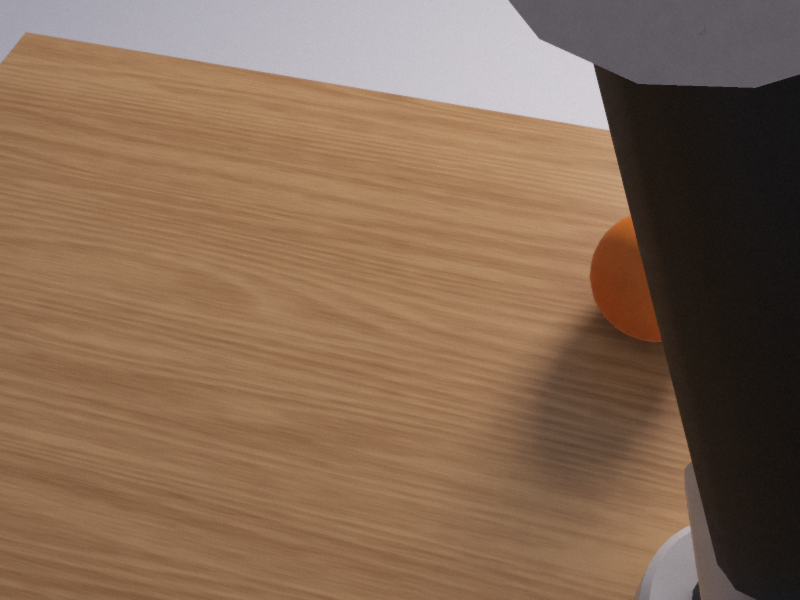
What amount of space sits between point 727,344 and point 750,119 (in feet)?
0.25

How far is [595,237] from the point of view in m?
0.65

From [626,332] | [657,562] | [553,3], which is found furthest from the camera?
[626,332]

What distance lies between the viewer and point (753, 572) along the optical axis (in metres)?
0.35

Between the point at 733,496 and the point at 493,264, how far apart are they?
1.111 feet

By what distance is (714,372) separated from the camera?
257 millimetres

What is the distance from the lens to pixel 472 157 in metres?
0.70

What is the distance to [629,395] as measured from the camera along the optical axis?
1.884ft

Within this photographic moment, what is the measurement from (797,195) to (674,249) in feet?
0.11

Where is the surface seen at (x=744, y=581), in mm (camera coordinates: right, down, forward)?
(128, 105, 367)

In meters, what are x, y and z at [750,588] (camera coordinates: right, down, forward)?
(0.131, 0.108, 0.368)

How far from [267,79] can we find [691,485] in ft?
1.53

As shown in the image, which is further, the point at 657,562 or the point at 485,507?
the point at 485,507

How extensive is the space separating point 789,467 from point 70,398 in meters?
0.42

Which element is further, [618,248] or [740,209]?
[618,248]

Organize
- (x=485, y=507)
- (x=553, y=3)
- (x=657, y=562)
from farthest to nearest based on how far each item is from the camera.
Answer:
1. (x=485, y=507)
2. (x=657, y=562)
3. (x=553, y=3)

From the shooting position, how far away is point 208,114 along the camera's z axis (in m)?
0.73

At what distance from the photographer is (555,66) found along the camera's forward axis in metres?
2.00

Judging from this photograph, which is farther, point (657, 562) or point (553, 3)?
point (657, 562)

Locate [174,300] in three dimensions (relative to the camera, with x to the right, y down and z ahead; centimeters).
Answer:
(-14.2, 0.0, 62.0)

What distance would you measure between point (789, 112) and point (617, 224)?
40.2 centimetres

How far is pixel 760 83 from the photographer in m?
0.16

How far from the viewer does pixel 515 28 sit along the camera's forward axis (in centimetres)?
207.8
